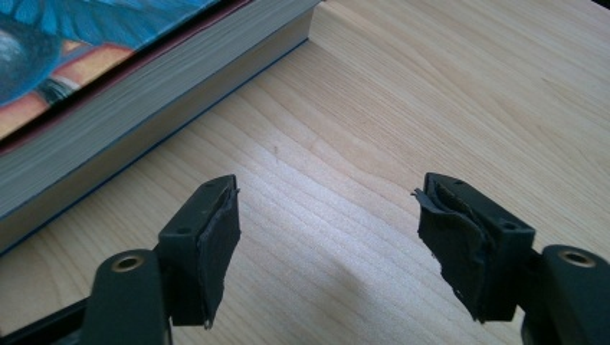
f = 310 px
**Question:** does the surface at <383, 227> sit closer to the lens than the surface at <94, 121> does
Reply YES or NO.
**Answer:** NO

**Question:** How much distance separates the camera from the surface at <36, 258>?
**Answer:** 106 millimetres

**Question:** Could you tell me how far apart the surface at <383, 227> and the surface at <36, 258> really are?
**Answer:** 131 millimetres

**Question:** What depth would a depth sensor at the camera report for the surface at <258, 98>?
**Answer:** 163 millimetres

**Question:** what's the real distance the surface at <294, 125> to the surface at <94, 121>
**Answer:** 90 millimetres

